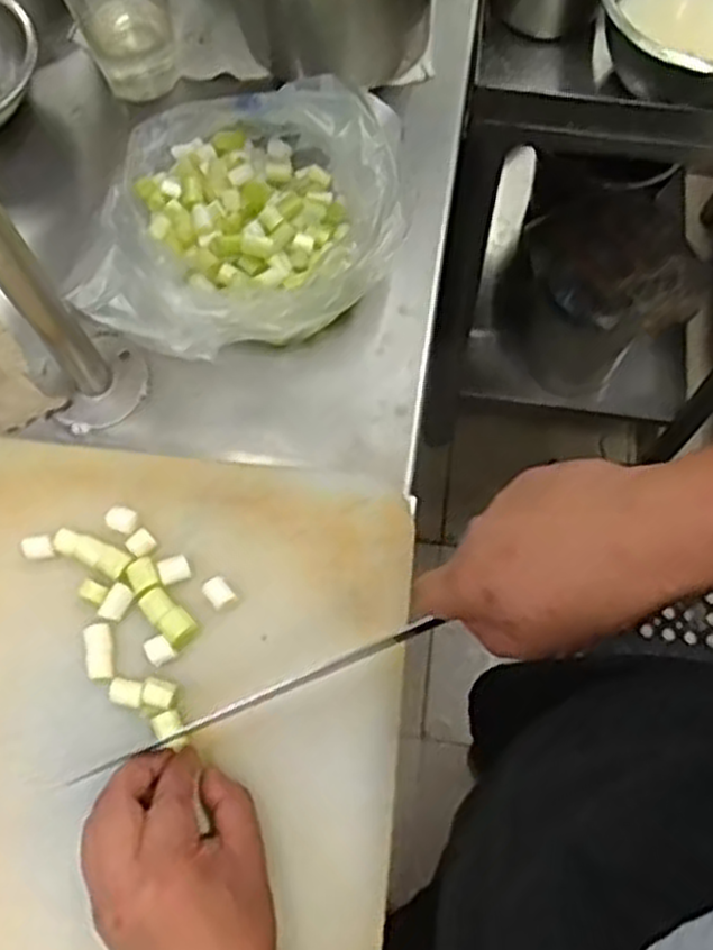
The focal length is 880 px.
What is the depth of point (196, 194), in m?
0.570
